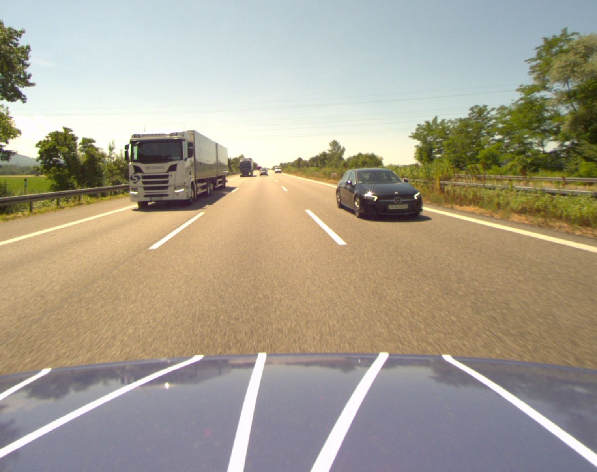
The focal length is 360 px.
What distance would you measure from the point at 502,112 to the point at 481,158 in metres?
6.05

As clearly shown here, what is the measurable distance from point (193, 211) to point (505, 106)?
2035 inches

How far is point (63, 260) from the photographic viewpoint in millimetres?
6775

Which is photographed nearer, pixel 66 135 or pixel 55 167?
pixel 55 167

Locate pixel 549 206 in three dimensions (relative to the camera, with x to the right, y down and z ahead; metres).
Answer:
(6.43, -0.87, 10.07)

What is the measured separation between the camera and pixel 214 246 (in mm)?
7828

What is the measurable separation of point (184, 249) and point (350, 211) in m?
7.31

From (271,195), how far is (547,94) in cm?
4088

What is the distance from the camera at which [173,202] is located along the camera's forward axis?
1452cm

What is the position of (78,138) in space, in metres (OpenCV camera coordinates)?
(-15.49, -6.71, 22.91)

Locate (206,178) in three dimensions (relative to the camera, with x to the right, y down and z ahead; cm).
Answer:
(-528, -323, 1953)

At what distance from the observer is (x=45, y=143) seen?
819 inches

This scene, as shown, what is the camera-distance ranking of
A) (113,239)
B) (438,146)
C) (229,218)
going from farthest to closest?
(438,146) > (229,218) > (113,239)

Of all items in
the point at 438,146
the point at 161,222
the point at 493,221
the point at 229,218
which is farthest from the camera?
the point at 438,146

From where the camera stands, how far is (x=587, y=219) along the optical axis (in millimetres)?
8636

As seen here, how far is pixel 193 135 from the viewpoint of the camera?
53.4 ft

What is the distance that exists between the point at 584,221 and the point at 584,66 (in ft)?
151

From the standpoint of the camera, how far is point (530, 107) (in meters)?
44.5

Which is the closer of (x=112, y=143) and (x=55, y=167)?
(x=55, y=167)

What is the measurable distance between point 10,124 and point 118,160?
13.8 m

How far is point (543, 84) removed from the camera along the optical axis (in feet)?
142

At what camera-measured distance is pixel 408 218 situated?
1134cm

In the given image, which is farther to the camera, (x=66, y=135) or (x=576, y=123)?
(x=576, y=123)
